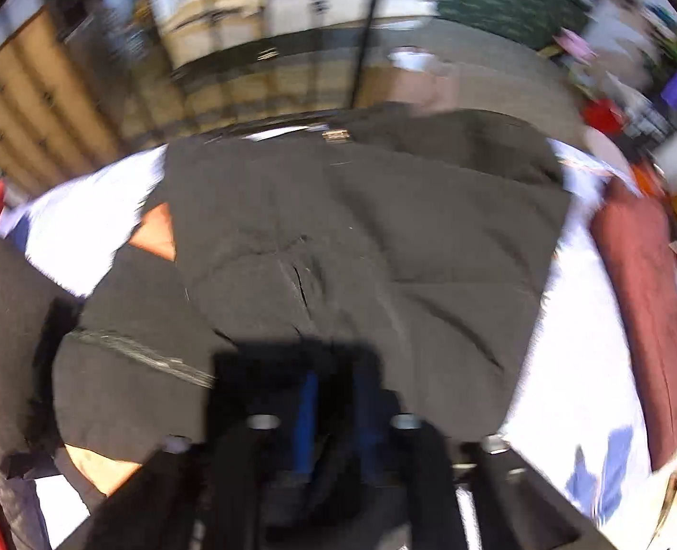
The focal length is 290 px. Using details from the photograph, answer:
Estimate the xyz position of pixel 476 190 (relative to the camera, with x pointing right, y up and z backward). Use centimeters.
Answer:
(10.0, 6.2, -19.0)

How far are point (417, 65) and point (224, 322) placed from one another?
1.10 metres

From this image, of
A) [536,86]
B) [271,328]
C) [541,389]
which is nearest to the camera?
[271,328]

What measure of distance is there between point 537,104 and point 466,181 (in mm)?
1910

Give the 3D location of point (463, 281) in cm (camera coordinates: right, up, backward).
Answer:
(8.1, -0.4, -17.9)

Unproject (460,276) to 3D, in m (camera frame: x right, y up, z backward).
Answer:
(0.079, -0.001, -0.179)

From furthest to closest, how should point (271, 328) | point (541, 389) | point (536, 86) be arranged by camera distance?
point (536, 86) > point (541, 389) > point (271, 328)

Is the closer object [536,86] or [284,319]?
[284,319]

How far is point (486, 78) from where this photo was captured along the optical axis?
128.5cm

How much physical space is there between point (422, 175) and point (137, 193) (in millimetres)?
279

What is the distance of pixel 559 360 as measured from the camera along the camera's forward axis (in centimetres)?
24.9

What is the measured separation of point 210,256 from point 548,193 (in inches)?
10.06

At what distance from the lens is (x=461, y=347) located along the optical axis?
16.8cm

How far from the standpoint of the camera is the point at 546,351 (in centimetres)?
25.3

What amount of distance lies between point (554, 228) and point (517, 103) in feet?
5.53

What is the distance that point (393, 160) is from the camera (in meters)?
0.20

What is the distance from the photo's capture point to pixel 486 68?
133.4 centimetres

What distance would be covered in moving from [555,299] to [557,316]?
0.02m

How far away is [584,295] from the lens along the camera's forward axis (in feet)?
0.89

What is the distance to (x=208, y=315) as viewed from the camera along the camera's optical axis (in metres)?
0.16

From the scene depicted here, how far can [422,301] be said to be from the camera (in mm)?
174

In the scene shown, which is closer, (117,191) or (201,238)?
(201,238)

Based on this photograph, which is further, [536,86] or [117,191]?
[536,86]
